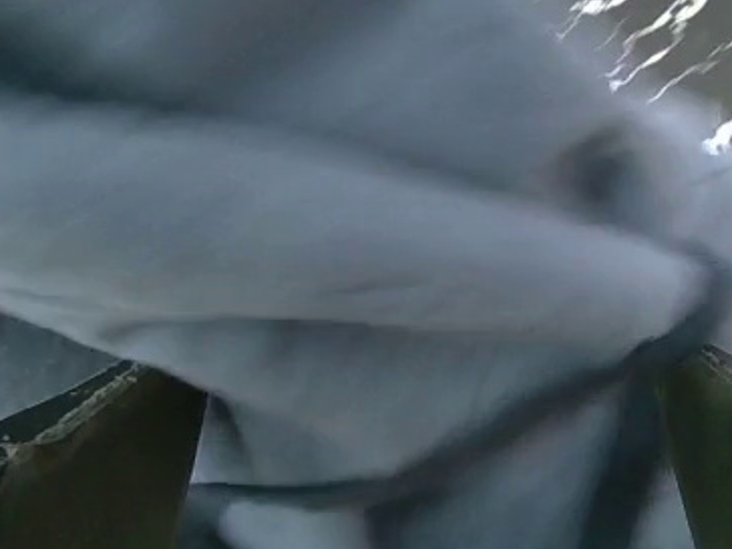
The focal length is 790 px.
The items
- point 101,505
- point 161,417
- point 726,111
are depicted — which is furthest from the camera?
point 726,111

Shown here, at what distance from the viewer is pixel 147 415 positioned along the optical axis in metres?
0.124

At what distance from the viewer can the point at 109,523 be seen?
11.1 cm

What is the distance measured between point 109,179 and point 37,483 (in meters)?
0.039

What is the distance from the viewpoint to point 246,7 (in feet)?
0.378

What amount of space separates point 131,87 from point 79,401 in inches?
1.74

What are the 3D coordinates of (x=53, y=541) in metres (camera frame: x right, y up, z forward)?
(-0.036, -0.031, 0.096)

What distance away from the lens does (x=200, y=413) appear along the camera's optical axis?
0.149 meters

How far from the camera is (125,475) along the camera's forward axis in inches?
4.57

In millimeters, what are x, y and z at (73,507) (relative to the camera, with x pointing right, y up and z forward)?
(-36, -28, 100)

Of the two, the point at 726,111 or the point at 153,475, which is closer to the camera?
the point at 153,475

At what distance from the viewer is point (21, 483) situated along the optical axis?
8.9cm

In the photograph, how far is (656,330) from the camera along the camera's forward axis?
4.94 inches

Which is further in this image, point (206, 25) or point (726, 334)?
point (726, 334)

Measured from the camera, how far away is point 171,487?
0.135 m

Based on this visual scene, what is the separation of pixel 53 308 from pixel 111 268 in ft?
0.047

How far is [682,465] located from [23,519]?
3.96 inches

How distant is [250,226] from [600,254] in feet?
0.171

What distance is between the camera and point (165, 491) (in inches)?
5.19

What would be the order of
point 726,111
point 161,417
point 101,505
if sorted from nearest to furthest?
point 101,505 < point 161,417 < point 726,111

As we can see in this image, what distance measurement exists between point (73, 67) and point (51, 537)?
63 mm

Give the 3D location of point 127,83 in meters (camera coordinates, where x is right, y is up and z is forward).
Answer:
(-0.034, 0.027, 0.114)
